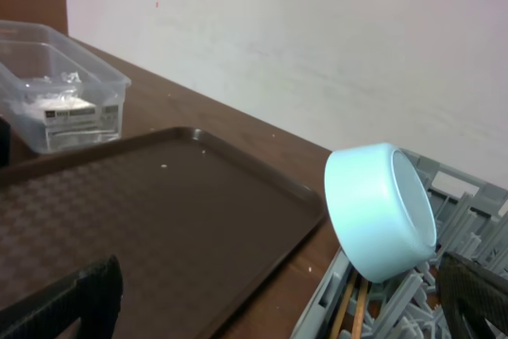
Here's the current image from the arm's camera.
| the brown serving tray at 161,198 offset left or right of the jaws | 15.0 centimetres to the left |
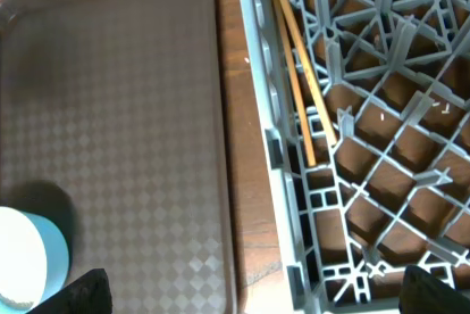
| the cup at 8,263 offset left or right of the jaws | 27.7 centimetres to the left |
